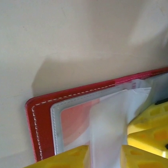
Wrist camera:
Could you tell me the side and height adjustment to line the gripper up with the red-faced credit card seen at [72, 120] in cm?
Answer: 2.0cm to the left / 1.5cm up
